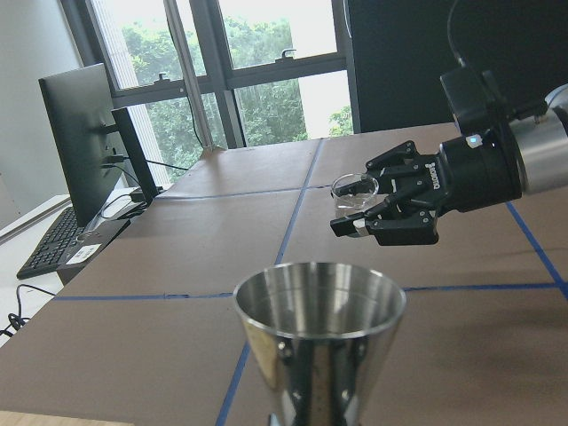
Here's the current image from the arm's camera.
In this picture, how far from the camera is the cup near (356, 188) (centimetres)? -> 43.2
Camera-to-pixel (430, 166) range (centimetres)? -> 39.3
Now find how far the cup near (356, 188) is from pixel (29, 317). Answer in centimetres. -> 80.1
